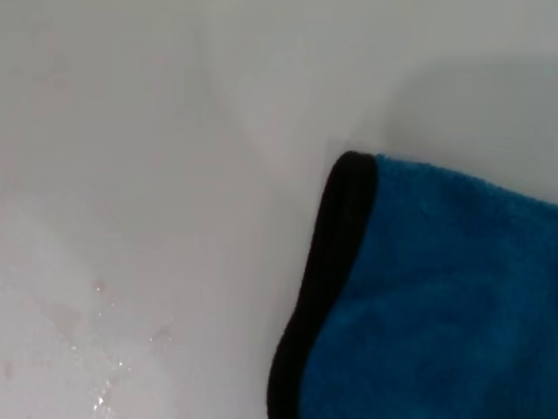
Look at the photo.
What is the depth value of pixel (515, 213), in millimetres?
Its depth is about 191 millimetres.
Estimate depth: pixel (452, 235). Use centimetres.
Close to 19.1 centimetres.
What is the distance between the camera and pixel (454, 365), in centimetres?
It's about 18.9 centimetres away.
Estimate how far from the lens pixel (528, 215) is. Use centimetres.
19.1 centimetres or so.
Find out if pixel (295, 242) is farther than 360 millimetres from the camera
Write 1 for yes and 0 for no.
0
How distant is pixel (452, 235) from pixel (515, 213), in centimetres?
They're about 2.1 centimetres apart.
